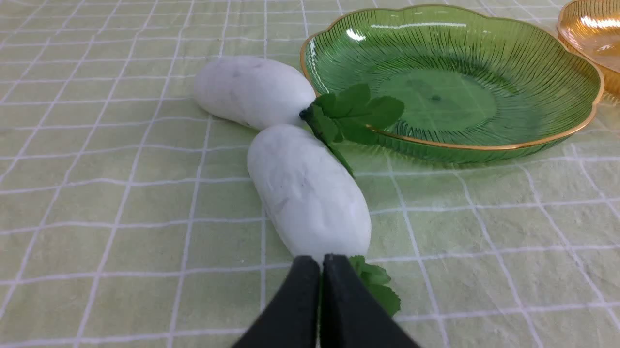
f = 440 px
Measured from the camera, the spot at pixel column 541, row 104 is 38.6 cm away.
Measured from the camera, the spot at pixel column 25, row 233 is 28.1 cm away.
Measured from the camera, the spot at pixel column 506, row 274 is 26.1 cm away.
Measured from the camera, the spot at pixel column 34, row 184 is 31.5 cm away.
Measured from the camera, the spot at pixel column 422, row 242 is 27.9 cm away.
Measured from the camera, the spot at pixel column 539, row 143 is 29.7 cm away.
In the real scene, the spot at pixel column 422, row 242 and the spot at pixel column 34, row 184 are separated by 27.4 cm, point to point.
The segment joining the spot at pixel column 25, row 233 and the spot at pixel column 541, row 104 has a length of 41.2 cm.
